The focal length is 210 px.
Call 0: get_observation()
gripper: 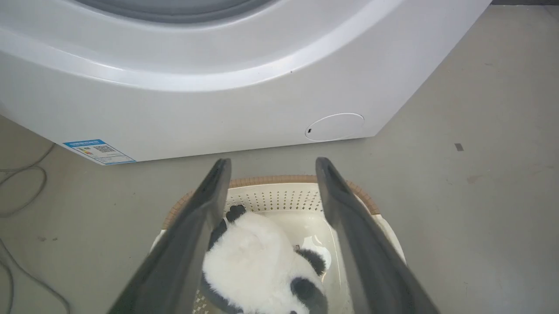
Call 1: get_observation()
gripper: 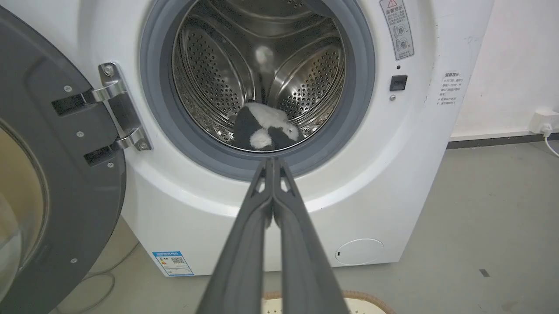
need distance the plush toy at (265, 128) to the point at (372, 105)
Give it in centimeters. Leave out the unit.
26.7
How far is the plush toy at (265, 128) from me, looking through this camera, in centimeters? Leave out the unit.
53.2
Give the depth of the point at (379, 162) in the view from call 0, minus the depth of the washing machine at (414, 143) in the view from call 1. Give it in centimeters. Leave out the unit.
14.2
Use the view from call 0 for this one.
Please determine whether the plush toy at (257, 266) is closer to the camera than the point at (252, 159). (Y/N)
Y
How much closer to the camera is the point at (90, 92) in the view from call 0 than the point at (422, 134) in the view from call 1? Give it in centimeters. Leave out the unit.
7.5
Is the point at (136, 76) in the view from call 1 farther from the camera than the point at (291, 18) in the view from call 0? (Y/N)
Y
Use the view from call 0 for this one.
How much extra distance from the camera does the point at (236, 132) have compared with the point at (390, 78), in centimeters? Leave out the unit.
9.5
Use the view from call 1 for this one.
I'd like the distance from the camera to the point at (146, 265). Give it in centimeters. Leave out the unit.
62.5
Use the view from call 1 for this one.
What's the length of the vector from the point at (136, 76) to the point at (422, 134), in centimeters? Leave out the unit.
44.6
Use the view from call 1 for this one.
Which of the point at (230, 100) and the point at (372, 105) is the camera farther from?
point at (230, 100)
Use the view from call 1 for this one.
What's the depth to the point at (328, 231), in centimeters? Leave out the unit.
45.8
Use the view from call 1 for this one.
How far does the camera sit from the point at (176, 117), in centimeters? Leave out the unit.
36.2
